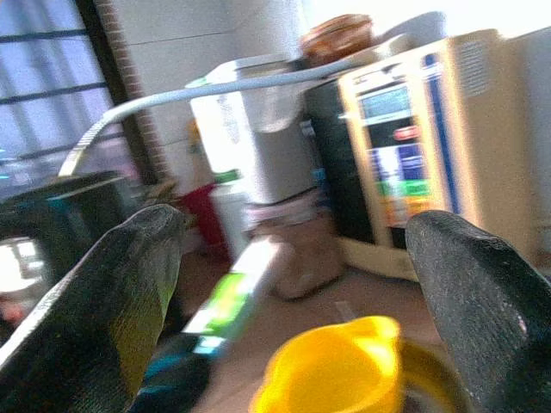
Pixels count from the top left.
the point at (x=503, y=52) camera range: 34.6 cm
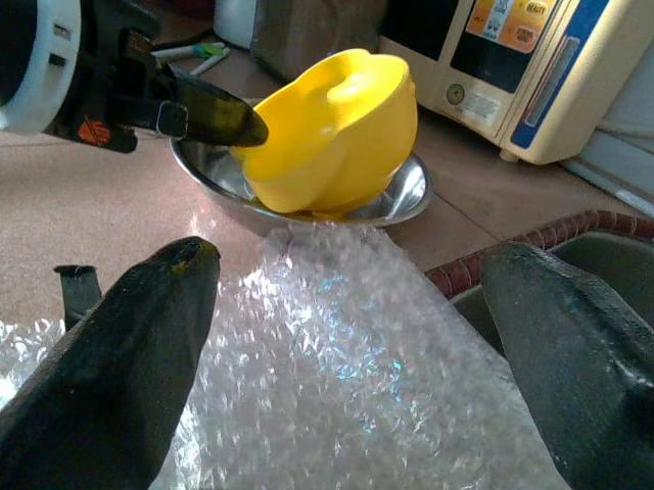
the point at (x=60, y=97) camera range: 13.7 cm
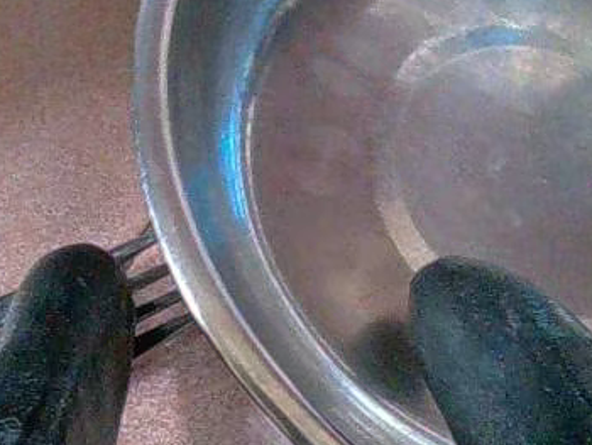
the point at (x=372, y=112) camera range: 15.0 cm
